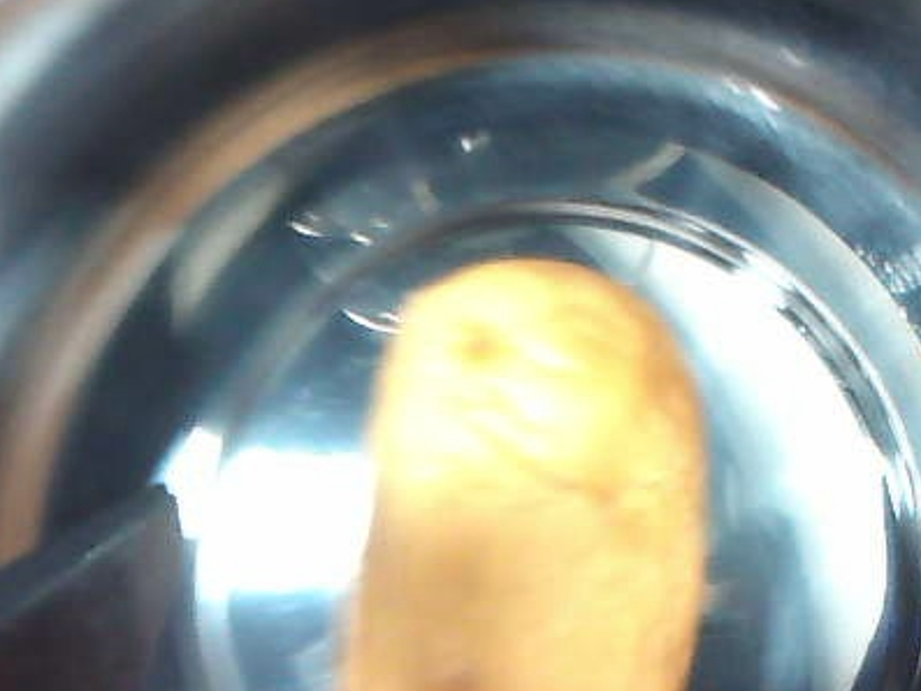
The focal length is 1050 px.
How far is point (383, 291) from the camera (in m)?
0.21
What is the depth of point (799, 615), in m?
0.20
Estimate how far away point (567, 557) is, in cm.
13.3
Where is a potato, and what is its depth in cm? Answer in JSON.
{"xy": [527, 597], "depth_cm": 13.2}
